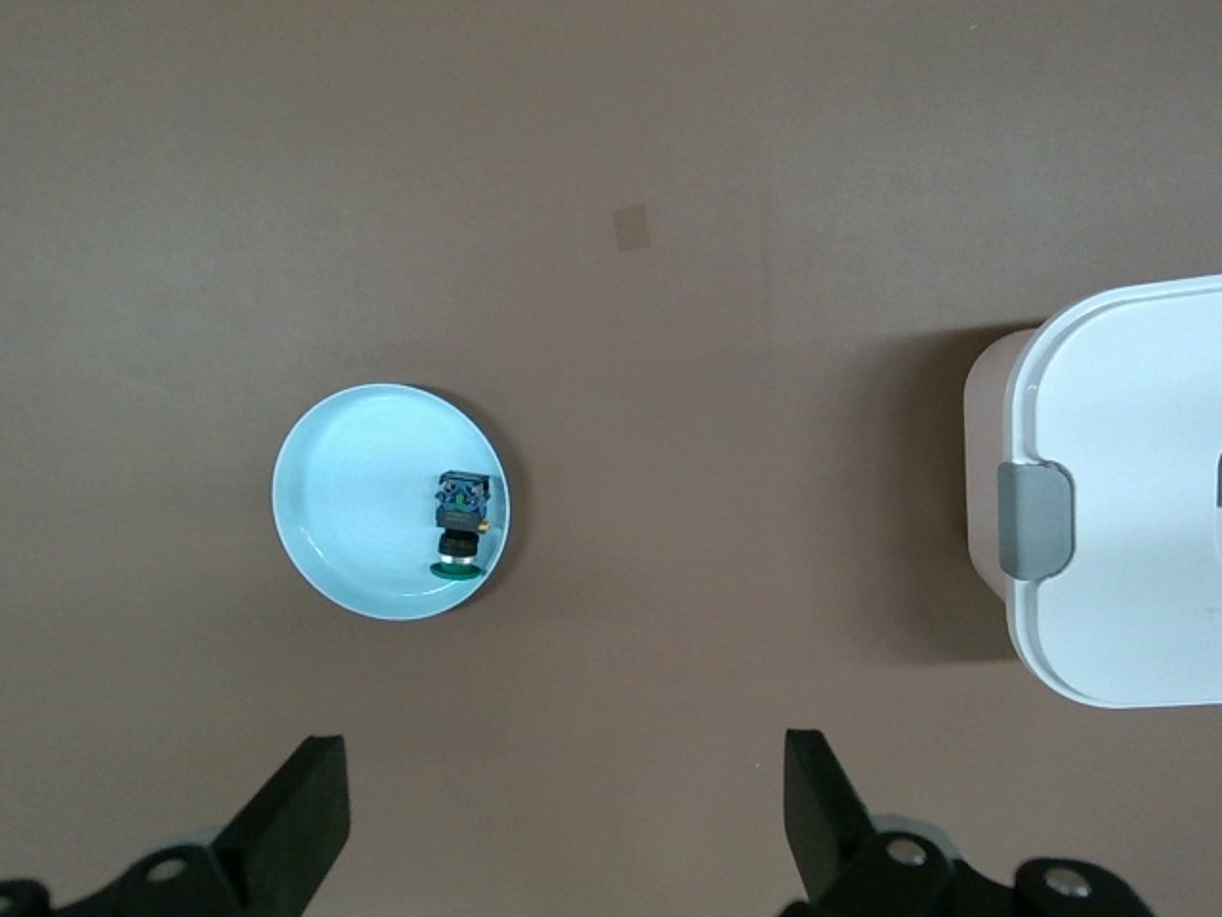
[request] Give your best guess for how wide the blue plate is.
[reply] 18.4 centimetres
[request] What's the depth to the blue plate?
[reply] 57.4 centimetres
